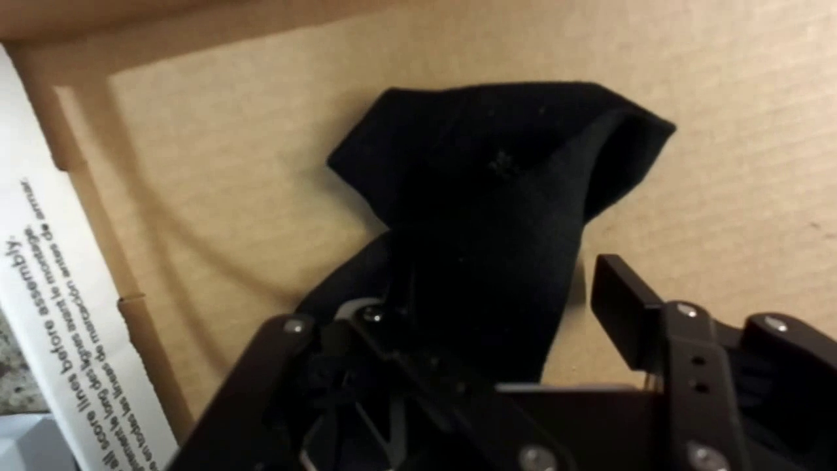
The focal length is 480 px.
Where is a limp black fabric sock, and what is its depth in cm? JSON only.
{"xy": [486, 165], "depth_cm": 13.7}
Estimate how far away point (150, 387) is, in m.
0.163
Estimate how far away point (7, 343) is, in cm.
15.5
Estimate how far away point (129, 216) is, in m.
0.150
